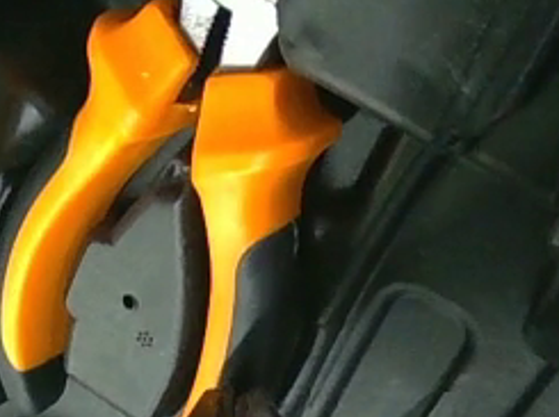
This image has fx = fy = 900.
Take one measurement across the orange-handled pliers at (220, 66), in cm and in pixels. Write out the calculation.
Physical size ~ 3.6 cm
Opposite edges: (98, 21), (320, 103)
Size in the image = sqrt((320 - 98)**2 + (103 - 21)**2) = 237 px
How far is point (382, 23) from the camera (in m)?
0.108
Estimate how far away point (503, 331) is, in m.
0.128
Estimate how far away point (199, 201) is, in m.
0.138
